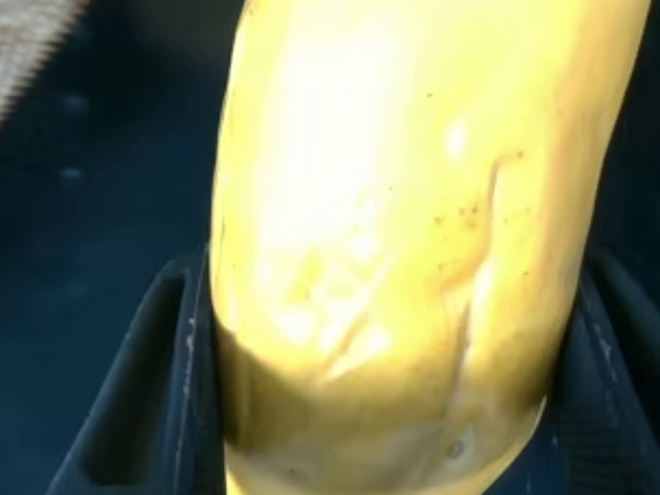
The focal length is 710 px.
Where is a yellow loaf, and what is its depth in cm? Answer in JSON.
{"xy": [447, 11], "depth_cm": 8.0}
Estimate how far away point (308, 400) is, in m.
0.10
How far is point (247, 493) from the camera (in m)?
0.11
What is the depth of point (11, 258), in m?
0.18
